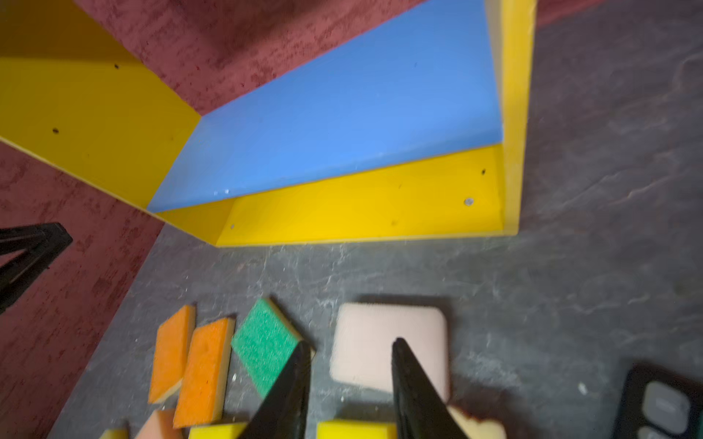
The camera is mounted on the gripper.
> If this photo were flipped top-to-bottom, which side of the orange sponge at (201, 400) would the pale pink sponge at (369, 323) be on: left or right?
Right
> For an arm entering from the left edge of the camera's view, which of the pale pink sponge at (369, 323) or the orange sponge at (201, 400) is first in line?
The orange sponge
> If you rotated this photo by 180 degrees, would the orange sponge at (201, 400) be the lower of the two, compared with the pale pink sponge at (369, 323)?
No
